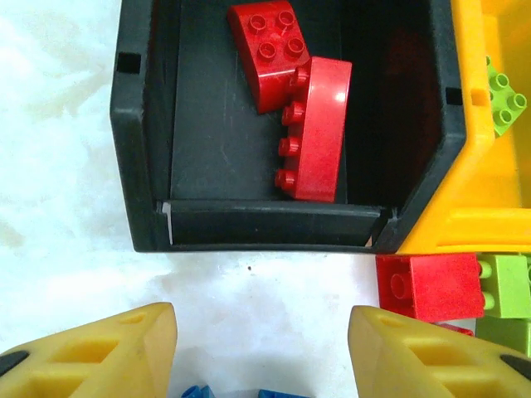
Would cropping away the left half of this picture keep the part of the black bin at (137,167) in view?
=> No.
If an object at the centre and the black bin at (137,167) were listed from left to right, would the black bin at (137,167) be listed after or before the centre object?
=> Before.
